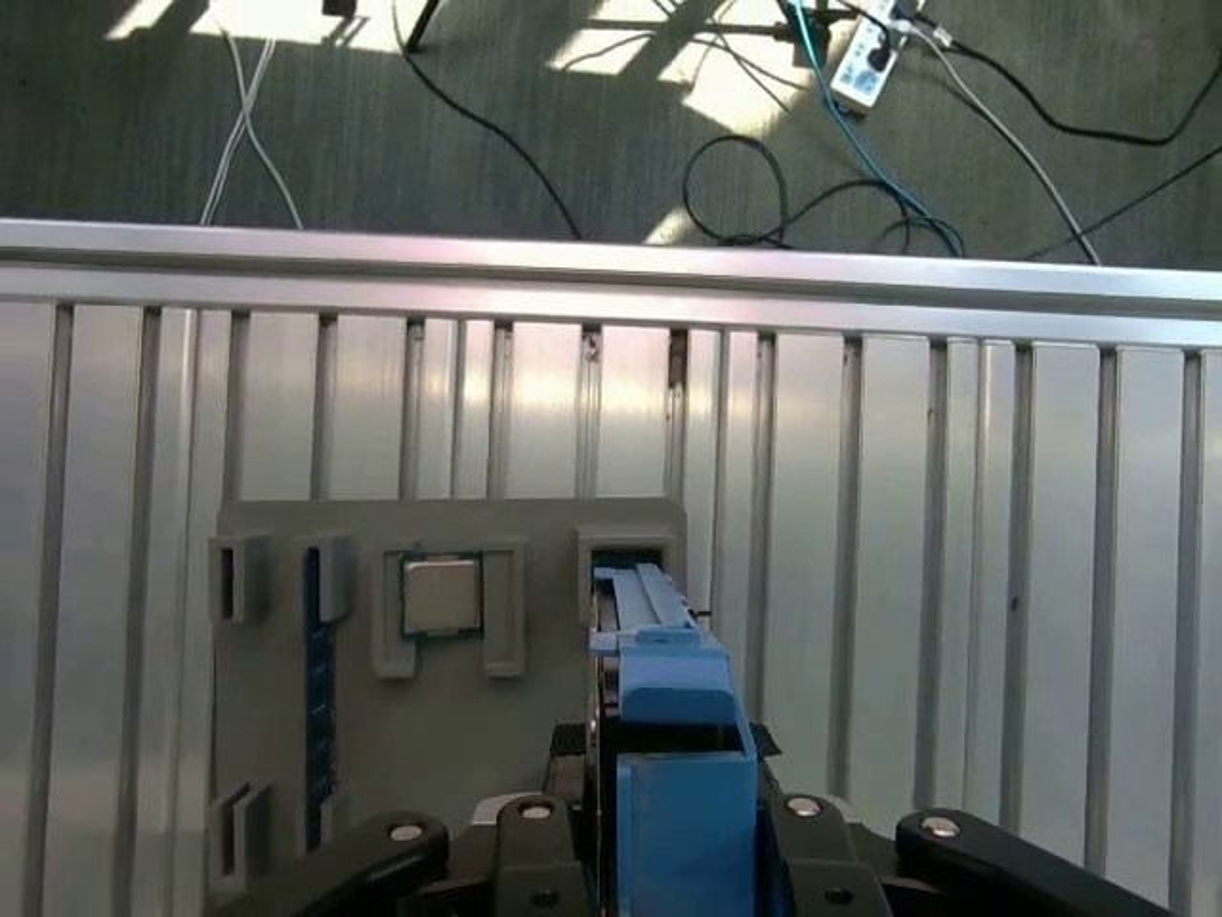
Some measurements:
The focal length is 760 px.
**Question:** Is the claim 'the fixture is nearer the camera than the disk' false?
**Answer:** Yes

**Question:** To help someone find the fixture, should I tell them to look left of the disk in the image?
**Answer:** Yes

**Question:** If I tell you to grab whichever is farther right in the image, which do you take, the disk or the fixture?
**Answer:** The disk

